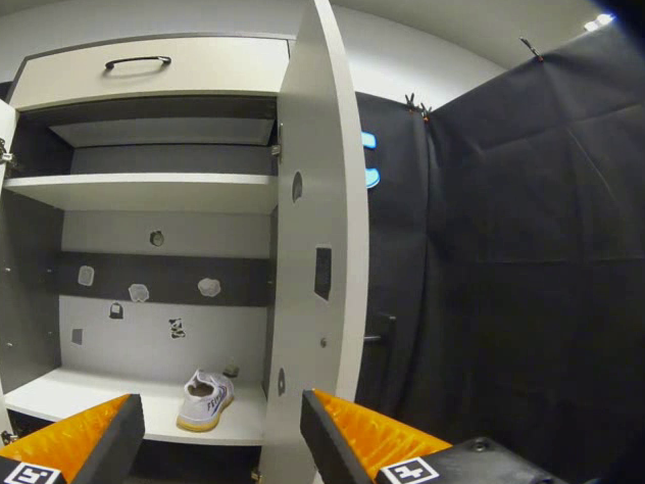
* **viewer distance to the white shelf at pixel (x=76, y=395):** 0.427 m.
